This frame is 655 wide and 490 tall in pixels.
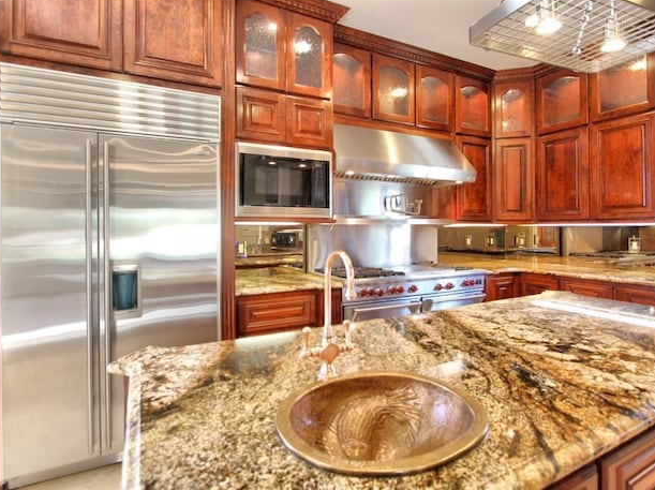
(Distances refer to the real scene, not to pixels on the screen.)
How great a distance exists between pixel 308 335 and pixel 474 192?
10.1 ft

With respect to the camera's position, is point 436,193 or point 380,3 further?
point 436,193

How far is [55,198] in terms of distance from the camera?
1702 millimetres

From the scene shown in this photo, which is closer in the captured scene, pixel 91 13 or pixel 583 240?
pixel 91 13

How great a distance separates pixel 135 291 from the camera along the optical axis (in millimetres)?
1878

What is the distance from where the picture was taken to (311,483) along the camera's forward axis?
53cm

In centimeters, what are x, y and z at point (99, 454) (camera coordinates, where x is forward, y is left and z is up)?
(183, 118, -108)

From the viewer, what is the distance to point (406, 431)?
0.83 metres

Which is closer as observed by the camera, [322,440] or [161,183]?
[322,440]

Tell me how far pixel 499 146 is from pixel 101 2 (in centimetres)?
338

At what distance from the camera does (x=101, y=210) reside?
1.78 meters

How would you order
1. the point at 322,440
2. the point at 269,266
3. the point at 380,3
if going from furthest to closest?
the point at 269,266
the point at 380,3
the point at 322,440

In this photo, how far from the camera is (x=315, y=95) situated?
8.13 ft

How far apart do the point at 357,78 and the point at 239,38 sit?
1.05m

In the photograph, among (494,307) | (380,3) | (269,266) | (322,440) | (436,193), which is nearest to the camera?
(322,440)

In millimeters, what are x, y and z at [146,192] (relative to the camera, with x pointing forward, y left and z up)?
(1880, 976, 284)

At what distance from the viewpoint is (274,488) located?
1.70 feet

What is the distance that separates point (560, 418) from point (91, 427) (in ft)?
6.84

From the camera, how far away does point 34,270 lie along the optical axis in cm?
167

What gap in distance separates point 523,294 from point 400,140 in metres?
1.84

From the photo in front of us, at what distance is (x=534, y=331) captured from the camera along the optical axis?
1.27 m

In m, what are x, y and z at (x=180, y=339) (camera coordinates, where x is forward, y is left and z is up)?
(1.99, 0.83, -0.53)

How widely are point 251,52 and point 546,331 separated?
2276 millimetres
